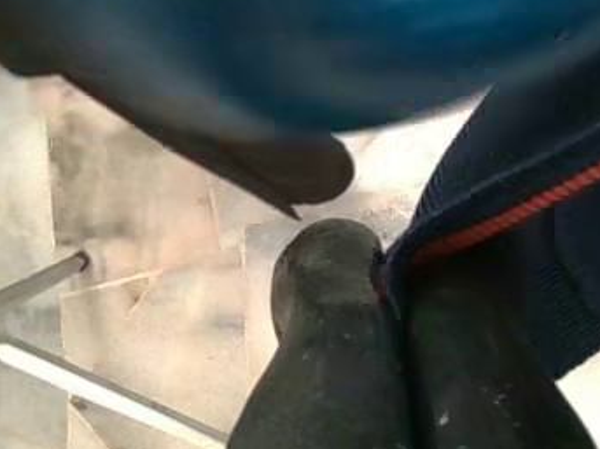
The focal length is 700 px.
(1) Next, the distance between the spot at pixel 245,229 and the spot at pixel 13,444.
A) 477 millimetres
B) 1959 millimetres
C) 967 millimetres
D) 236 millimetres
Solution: A
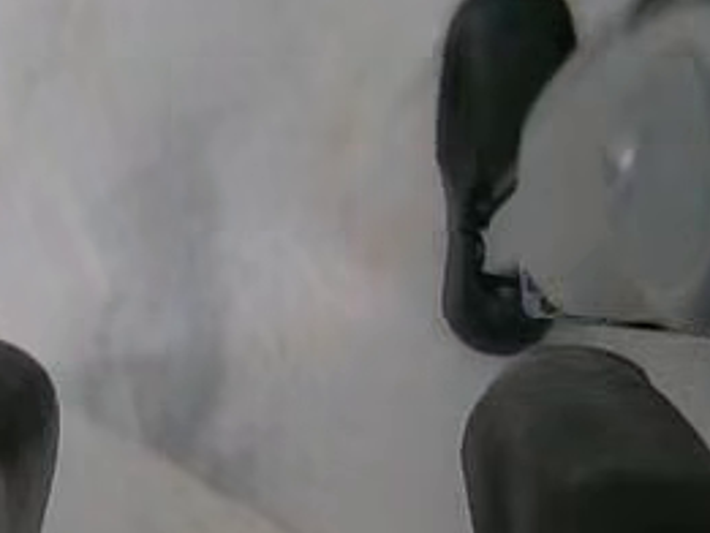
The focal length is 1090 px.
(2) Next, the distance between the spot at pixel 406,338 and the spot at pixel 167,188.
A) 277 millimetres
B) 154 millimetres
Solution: B
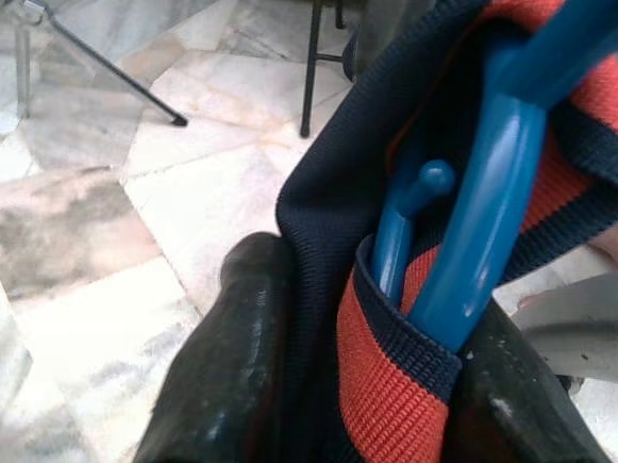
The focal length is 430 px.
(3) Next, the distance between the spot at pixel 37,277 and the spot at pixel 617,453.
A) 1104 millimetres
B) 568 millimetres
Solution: A
